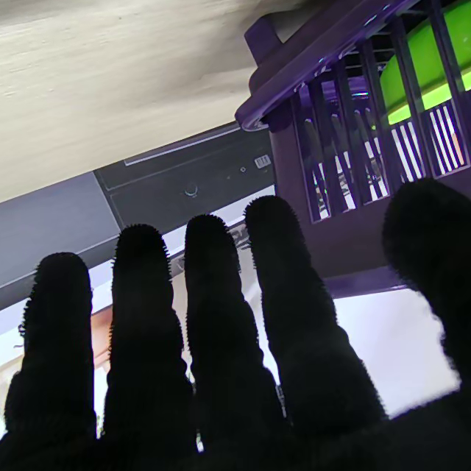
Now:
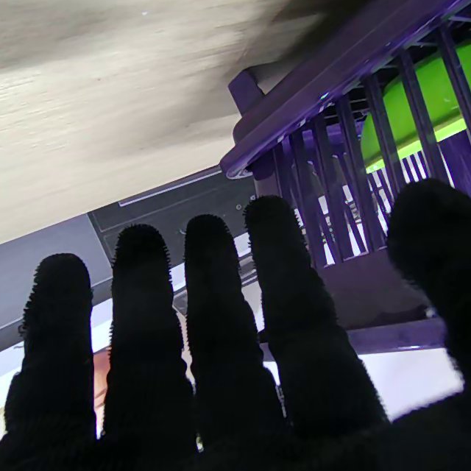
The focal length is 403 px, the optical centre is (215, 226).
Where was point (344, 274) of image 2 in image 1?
[359, 220]
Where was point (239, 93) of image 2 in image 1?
[256, 42]
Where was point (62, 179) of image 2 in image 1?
[74, 131]
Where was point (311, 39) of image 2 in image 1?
out of view
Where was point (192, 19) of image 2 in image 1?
out of view
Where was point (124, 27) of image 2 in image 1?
out of view
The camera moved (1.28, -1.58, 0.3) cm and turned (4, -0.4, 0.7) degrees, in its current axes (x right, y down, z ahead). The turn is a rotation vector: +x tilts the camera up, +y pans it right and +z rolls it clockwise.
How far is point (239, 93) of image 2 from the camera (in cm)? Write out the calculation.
Match in image 1: (256, 42)
Lens distortion: small
With the camera's turn undone = (256, 42) rotated by (-4, 0.4, -0.7) degrees = (256, 74)
Parallax in y = 74 − 93 = -19 px
Pixels from centre = 74 − 226 = -152 px
Depth = (focal length × move down − pixels from centre × move ahead) / parallax = (403 × (-1.58) − (-152) × 0.3) / (-19) = (-636.74 − (-45.6)) / (-19) = -591.14 / (-19) = 31.1 cm
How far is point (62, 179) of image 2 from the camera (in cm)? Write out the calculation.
Match in image 1: (74, 131)
Lens distortion: small
With the camera's turn undone = (74, 131) rotated by (-4, 0.4, -0.7) degrees = (78, 162)
Parallax in y = 162 − 179 = -17 px
Pixels from centre = 162 − 226 = -64 px
Depth = (focal length × move down − pixels from centre × move ahead) / parallax = (403 × (-1.58) − (-64) × 0.3) / (-17) = (-636.74 − (-19.2)) / (-17) = -617.54 / (-17) = 36.3 cm
